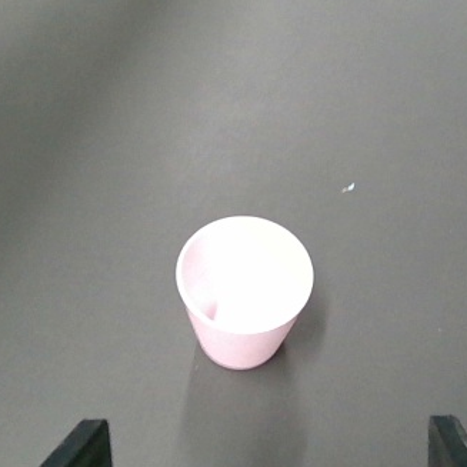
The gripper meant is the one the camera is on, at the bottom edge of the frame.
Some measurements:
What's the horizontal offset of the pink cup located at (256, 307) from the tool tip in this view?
Left by 2.5 cm

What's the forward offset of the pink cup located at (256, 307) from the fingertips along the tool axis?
Approximately 21.4 cm

